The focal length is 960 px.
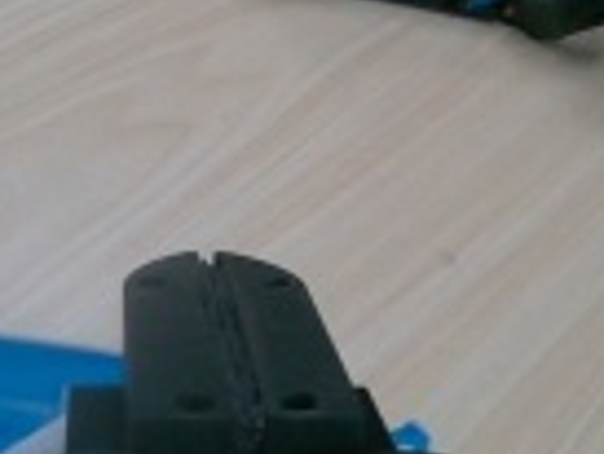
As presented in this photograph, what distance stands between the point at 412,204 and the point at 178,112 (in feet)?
0.276

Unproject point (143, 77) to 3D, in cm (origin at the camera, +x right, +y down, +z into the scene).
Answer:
(-5.4, -5.1, 32.1)

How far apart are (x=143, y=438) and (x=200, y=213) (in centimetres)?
22.3

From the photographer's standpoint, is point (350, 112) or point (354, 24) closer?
point (350, 112)

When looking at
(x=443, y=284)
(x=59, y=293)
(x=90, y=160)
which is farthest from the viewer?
(x=443, y=284)

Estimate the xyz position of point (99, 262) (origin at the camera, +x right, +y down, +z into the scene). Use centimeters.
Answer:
(-6.0, 1.0, 27.7)

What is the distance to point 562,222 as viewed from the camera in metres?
0.354

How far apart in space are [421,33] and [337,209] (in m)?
0.098

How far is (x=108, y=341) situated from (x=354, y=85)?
0.466 ft

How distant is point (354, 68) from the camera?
1.181 feet

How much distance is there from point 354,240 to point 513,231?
0.060 metres

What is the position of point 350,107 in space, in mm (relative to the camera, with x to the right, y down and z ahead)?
(15, -41, 348)

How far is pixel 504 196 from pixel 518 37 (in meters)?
0.082

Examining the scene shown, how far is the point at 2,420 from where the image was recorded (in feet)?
0.534

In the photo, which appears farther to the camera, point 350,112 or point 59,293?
point 350,112

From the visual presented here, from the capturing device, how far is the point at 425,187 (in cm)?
34.0

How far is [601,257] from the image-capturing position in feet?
1.153

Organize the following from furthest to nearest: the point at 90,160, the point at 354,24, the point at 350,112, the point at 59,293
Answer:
1. the point at 354,24
2. the point at 350,112
3. the point at 90,160
4. the point at 59,293

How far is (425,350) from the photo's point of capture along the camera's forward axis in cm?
30.4

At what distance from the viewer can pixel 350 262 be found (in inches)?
12.25

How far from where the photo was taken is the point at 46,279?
268 millimetres

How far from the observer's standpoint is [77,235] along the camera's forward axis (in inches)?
10.99
